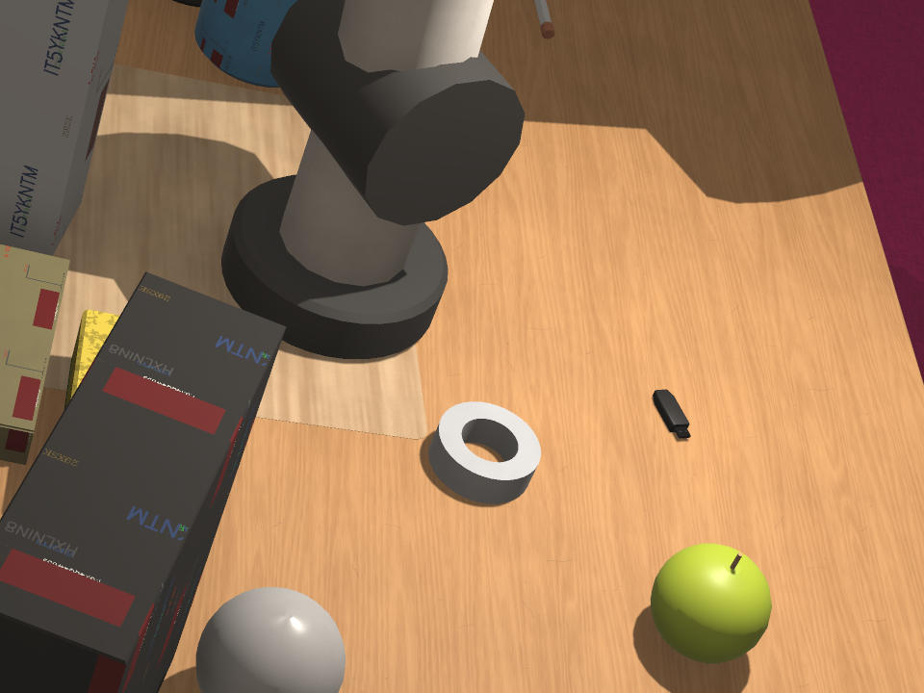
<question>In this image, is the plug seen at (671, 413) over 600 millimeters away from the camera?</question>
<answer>yes</answer>
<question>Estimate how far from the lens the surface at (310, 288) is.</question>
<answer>1077 millimeters</answer>
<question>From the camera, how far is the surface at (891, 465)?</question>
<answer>1178 millimeters</answer>
